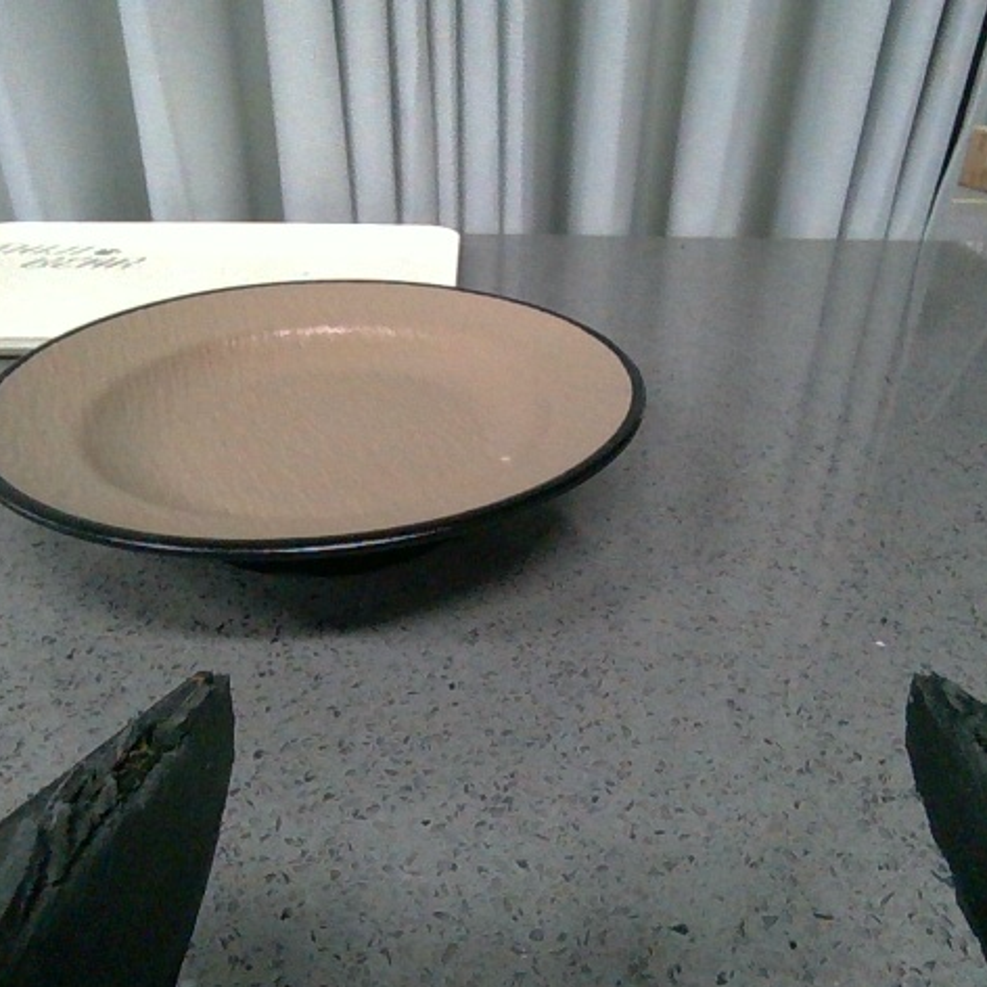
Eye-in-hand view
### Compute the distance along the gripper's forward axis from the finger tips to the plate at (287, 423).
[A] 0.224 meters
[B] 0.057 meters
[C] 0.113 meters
A

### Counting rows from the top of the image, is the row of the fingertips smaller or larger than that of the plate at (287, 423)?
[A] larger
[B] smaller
A

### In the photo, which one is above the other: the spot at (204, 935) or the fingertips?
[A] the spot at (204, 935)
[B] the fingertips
B

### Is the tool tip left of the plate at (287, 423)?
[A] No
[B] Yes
A

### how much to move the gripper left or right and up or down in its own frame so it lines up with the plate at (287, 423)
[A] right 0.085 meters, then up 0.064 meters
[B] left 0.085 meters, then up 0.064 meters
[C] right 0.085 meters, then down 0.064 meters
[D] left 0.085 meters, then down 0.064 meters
D

